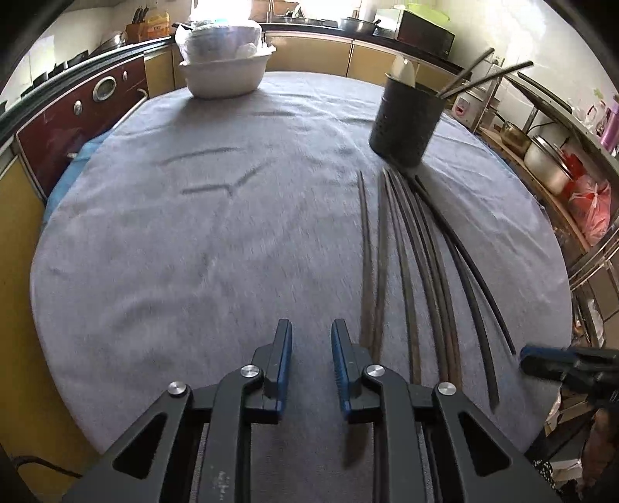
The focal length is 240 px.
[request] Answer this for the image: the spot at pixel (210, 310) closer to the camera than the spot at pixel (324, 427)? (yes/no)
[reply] No.
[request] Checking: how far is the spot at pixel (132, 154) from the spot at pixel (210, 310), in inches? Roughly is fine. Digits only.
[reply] 10
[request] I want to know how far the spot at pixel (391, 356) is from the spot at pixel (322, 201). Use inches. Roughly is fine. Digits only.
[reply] 5
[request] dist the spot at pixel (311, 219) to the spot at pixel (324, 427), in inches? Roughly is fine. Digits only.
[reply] 6
